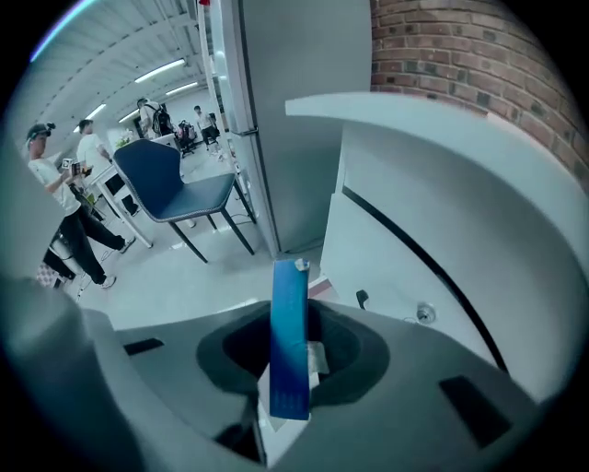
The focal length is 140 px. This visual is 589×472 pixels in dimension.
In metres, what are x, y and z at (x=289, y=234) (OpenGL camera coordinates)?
(-0.023, 0.000, -0.762)

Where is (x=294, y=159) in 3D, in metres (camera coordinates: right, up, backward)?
(0.005, 0.279, -0.488)

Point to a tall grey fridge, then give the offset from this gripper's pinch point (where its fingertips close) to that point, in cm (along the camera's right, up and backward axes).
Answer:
(295, 121), offset (1.5, 42.7, -28.2)

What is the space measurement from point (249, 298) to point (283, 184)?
61.6cm

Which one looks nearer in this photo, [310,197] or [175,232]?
[310,197]

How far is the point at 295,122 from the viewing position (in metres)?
0.391

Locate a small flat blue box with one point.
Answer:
[289, 342]

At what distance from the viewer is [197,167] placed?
7.289 ft

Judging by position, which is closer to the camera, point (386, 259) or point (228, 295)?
point (386, 259)

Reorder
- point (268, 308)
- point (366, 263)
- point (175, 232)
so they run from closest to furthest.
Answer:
point (268, 308), point (366, 263), point (175, 232)

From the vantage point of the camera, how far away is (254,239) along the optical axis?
0.985 metres

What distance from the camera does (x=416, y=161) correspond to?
7.4 cm

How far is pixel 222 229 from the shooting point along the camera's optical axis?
3.507 ft

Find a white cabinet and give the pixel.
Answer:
(443, 230)

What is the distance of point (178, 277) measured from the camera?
80.8cm

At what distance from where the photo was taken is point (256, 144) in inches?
15.40

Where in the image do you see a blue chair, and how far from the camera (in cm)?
(174,189), 67.4 cm

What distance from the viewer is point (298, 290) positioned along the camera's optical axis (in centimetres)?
8.8

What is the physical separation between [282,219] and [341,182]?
51.8 centimetres

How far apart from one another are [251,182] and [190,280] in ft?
2.591

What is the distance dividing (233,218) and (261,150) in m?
0.859
